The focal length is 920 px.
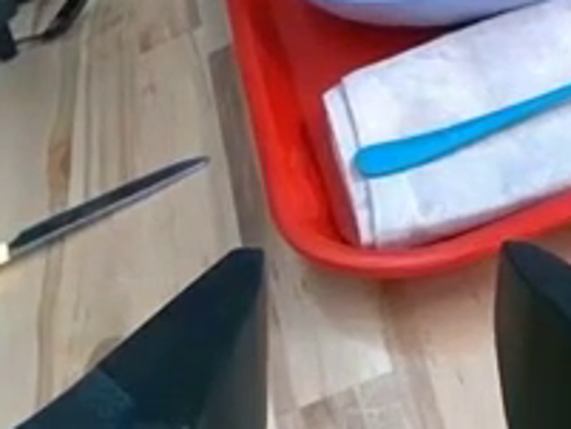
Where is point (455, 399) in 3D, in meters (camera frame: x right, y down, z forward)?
(0.054, 0.058, 0.299)

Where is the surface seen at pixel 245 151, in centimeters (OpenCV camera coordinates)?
(-1.9, -3.1, 44.9)

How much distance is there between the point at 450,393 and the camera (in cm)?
30.2

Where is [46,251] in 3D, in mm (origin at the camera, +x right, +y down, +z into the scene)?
(-116, 17, 453)

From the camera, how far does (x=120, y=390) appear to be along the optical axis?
7.1 centimetres

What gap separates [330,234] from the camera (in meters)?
0.365

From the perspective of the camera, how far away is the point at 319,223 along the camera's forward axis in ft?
1.219

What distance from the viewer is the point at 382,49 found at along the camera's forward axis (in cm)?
46.5

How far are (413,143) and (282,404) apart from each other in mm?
124

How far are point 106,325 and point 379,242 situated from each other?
126mm

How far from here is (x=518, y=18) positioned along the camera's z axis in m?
0.412

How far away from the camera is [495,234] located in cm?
31.2

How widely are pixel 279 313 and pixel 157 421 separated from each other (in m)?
0.293

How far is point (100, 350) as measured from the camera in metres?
0.385

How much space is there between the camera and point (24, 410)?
375mm
